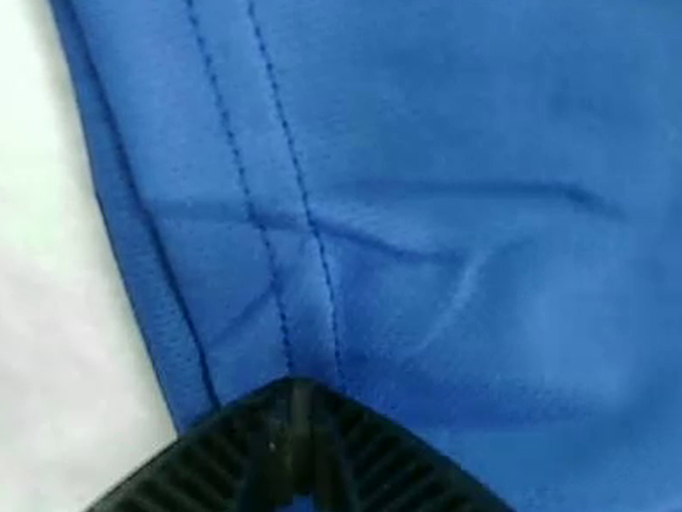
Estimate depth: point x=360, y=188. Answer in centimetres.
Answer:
11.4 cm.
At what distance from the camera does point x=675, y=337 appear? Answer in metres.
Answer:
0.123 m.
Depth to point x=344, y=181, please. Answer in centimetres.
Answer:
11.3 cm.
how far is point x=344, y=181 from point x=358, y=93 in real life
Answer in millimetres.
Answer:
12 mm.
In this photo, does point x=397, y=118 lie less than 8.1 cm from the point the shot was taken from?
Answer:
No.
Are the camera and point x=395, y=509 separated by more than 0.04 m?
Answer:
Yes.
